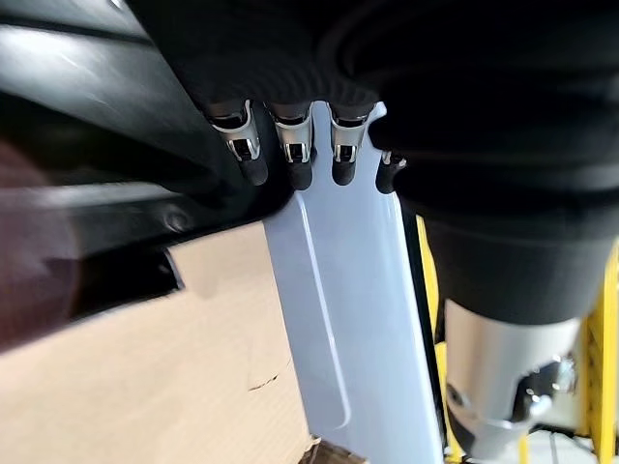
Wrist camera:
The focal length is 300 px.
i need the depth for point (88,384)
A rough figure will do.
Answer: It's 99 millimetres away.
Camera-to-point (78,41) range? A rough figure will do.
Answer: It's roughly 127 millimetres from the lens.
Okay, how far behind point (247,98) does point (180,406) sit? A rough figure will do.
Answer: I'd say 37 millimetres.
From where this photo was taken, how far away is point (477,442)? A rough figure will do.
Answer: I'd say 78 millimetres.
What distance is point (97,72) from the camera at? A rough figure will do.
Answer: Roughly 132 millimetres from the viewpoint.
what is distance of point (14,370) to the camera
A rough figure will do.
Answer: I'd estimate 87 millimetres.
